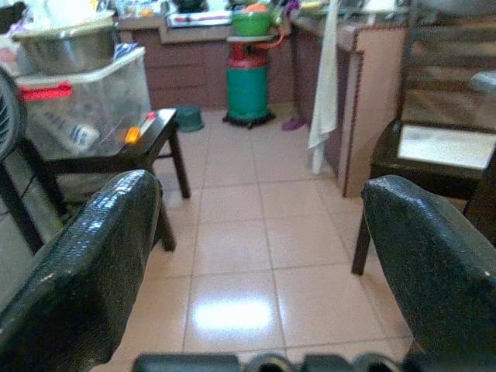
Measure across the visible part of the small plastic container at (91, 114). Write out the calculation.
True size: about 24.1 cm
Edge pixels: (81, 73), (101, 155)
Size in the image = sqrt((101 - 81)^2 + (155 - 73)^2) = 84 px
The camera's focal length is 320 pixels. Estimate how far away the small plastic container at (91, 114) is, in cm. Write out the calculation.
Distance = focal length * true size / size in the image = 320 * 24.1 / 84 = 91.8 cm
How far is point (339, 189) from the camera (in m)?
1.43
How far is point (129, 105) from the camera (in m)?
1.06
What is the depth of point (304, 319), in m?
0.92
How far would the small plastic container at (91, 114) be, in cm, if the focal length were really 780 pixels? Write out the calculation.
Distance = focal length * true size / size in the image = 780 * 24.1 / 84 = 223.8 cm
